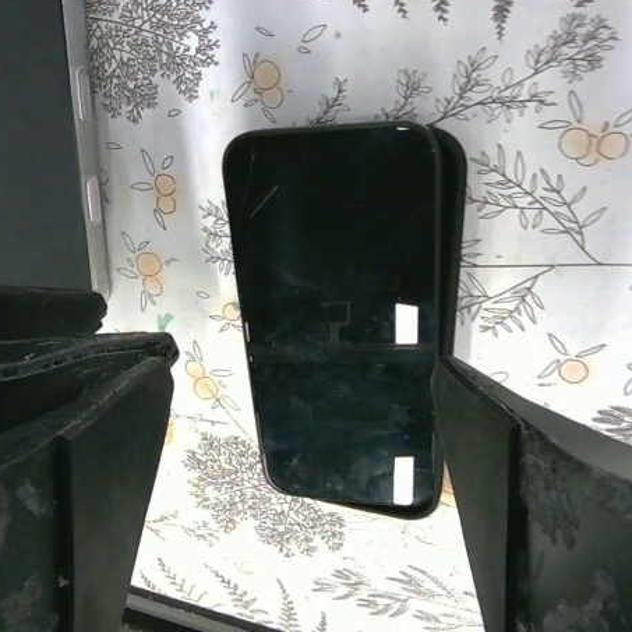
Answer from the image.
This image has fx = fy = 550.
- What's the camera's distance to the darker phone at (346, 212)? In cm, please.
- The camera is 18.3 centimeters from the darker phone at (346, 212).
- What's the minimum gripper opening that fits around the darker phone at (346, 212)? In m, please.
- It measures about 0.077 meters.
